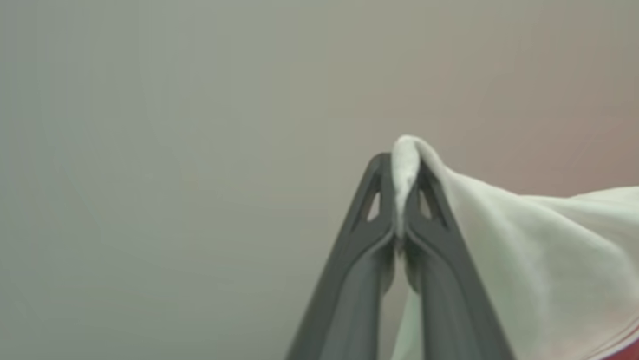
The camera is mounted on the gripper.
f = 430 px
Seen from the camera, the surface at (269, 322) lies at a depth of 41.2 centimeters.
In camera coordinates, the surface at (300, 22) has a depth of 29.7 centimeters.
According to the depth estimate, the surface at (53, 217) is 37.0 centimeters from the camera.
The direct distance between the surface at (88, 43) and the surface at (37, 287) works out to 22.0 centimeters.
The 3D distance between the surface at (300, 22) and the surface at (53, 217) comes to 25.2 centimeters.
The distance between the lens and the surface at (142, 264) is 38.7 centimeters.
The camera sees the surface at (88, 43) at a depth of 30.8 centimeters.
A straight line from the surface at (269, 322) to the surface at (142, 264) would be 12.1 centimeters long.
